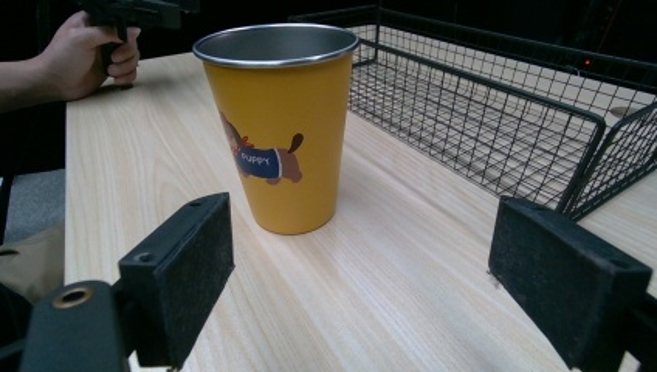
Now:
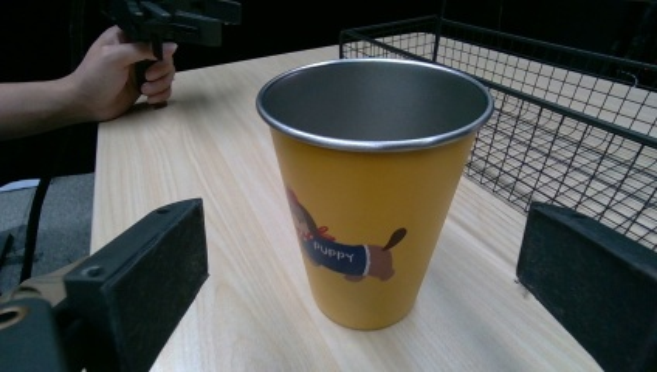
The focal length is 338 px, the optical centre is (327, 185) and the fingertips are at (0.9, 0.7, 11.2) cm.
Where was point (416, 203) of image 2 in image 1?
[308, 112]
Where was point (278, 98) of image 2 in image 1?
[211, 46]
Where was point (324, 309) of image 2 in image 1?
[259, 220]
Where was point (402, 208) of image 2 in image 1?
[299, 114]
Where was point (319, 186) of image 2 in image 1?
[238, 102]
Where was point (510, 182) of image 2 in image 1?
[445, 147]
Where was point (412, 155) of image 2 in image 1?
[305, 70]
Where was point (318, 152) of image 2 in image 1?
[238, 74]
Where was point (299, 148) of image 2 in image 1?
[224, 73]
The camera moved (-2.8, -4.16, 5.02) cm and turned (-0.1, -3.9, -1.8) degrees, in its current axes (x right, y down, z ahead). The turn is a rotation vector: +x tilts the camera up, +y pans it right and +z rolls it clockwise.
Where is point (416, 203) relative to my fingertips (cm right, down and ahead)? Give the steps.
Same point in image 1: (308, 112)
Lens distortion: small
With the camera's turn undone = (308, 112) rotated by (0.1, 3.9, 1.8) degrees = (333, 111)
Shift in y = 111 - 203 = -92 px
Pixels from centre = 111 - 185 = -74 px
Depth = (focal length * move down - pixels from centre * move ahead) / shift = (338 * (-4.16) - (-74) * 5.02) / (-92) = (-1406.08 - (-371.48)) / (-92) = -1034.6 / (-92) = 11.2 cm
Right of the camera = (x - centre x) * depth / focal length = (416 - 327) * 11.2 / 338 = 2.9 cm
Down from the camera = (y - centre y) * depth / focal length = (203 - 185) * 11.2 / 338 = 0.6 cm
Offset = (right, down, depth) - fingertips = (2.9, 0.6, 11.2) - (0.9, 0.7, 11.2) = (2.0, -0.1, 0.0) cm
Would closing now pinch that exact spot? maybe
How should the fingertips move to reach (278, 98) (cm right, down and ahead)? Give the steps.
Same point in image 1: (211, 46)
Lens distortion: small
With the camera's turn undone = (211, 46) rotated by (0.1, 3.9, 1.8) degrees = (240, 45)
Shift in y = 45 - 98 = -53 px
Pixels from centre = 45 - 185 = -140 px
Depth = (focal length * move down - pixels from centre * move ahead) / shift = (338 * (-4.16) - (-140) * 5.02) / (-53) = (-1406.08 - (-702.8)) / (-53) = -703.28 / (-53) = 13.3 cm
Right of the camera = (x - centre x) * depth / focal length = (278 - 327) * 13.3 / 338 = -1.9 cm
Down from the camera = (y - centre y) * depth / focal length = (98 - 185) * 13.3 / 338 = -3.4 cm
Offset = (right, down, depth) - fingertips = (-1.9, -3.4, 13.3) - (0.9, 0.7, 11.2) = (-2.8, -4.1, 2.1) cm
Would closing now pinch that exact spot? no
